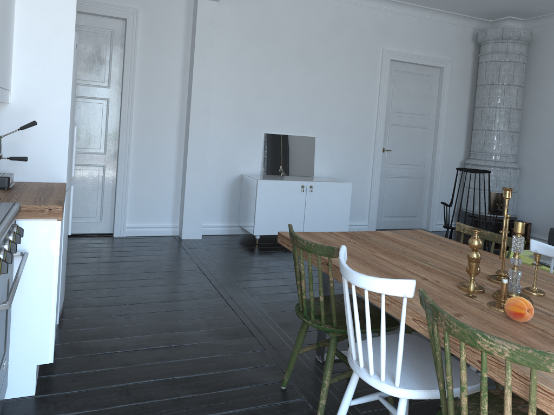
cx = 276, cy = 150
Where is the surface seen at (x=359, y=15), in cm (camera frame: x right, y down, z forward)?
(107, -175, 619)

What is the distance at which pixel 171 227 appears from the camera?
17.7 feet

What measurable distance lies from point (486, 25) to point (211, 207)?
4.80 m

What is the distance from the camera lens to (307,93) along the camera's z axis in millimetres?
5973

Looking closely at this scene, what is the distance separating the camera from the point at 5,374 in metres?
2.01

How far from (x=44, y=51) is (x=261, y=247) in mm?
3160

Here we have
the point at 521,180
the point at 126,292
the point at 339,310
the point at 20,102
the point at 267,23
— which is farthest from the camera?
the point at 521,180

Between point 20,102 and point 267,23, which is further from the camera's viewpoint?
point 267,23

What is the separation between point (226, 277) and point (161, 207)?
5.33ft

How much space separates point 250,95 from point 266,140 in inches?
22.9

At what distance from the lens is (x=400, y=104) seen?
660 centimetres

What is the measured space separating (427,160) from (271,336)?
180 inches

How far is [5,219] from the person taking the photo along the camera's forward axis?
5.74 ft

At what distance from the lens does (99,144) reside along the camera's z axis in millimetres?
5118

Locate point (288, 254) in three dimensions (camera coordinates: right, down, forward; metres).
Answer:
(0.12, 1.09, 5.00)

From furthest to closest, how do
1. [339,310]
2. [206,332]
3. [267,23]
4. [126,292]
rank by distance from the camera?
[267,23] > [126,292] > [206,332] > [339,310]

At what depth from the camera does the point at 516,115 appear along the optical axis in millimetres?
6516

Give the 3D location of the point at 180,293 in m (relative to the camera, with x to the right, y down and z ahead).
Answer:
(-0.73, 1.09, 3.61)

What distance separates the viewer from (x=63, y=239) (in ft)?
9.66

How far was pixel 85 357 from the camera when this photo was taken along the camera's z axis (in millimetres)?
2549

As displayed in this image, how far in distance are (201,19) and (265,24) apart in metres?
0.86

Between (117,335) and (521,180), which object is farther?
(521,180)

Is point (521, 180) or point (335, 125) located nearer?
point (335, 125)
